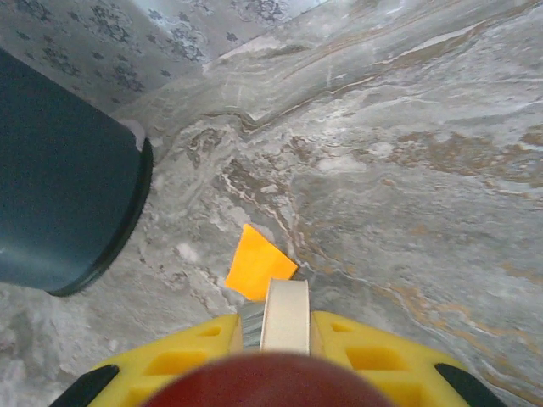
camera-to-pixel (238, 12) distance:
0.356 m
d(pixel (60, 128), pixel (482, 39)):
0.363 m
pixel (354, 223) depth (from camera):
0.222 m
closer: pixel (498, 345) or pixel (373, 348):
pixel (373, 348)
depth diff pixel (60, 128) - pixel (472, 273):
0.146 m
